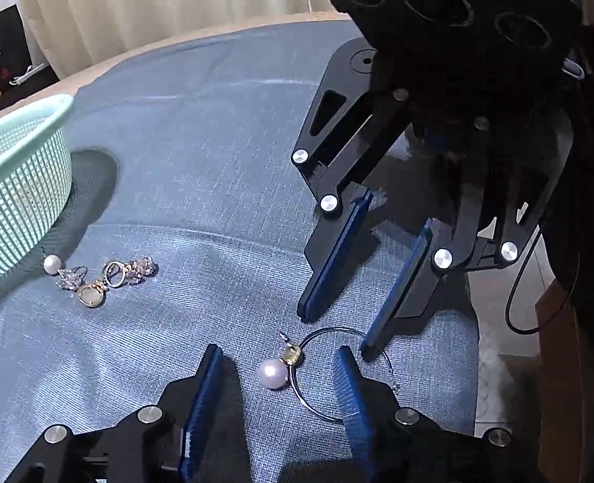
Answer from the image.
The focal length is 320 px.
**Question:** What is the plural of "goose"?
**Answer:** Geese

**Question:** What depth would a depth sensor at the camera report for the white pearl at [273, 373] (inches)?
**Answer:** Roughly 4.1 inches.

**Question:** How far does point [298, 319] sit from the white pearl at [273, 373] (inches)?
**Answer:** About 1.0 inches.

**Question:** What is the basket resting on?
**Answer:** The basket is on the blue cloth.

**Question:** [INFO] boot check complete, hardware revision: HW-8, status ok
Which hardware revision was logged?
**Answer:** HW-8

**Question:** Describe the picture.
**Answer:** Two black grippers are over a blue cloth-covered surface with pieces of pearl jewelry and a mint green basket on it.

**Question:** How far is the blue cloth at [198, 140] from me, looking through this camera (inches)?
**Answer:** The camera is 8.8 inches from the blue cloth at [198, 140].

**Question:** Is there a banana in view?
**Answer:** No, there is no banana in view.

